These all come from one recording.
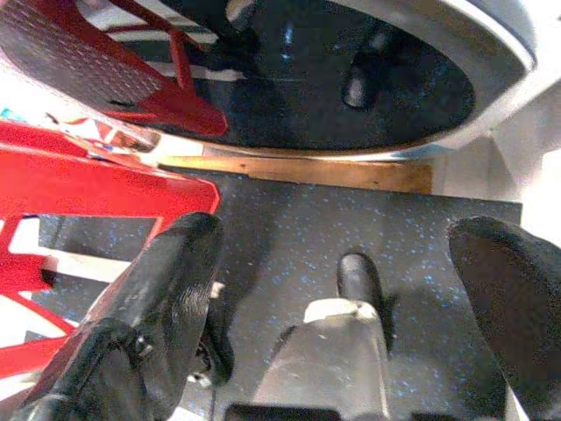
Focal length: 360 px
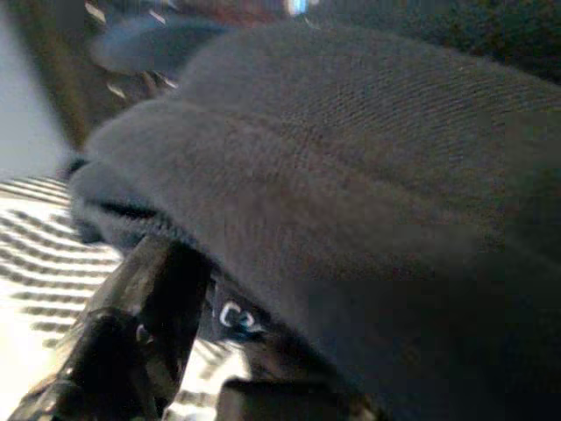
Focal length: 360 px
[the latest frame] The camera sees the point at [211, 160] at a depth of 0.063 m.
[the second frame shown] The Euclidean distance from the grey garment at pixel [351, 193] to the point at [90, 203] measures 0.058 m.
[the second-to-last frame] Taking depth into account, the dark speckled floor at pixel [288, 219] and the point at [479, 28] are 0.509 m apart.
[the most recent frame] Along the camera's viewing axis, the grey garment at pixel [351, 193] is 0.059 m out.
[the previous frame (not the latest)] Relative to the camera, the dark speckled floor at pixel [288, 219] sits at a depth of 0.678 m.
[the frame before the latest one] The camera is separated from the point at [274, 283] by 0.677 m.
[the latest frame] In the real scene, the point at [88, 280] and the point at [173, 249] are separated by 0.101 m, point to point.
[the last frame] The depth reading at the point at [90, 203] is 0.079 m.
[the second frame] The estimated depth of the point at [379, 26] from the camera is 0.070 m.
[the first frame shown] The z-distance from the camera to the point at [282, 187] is 0.688 m.
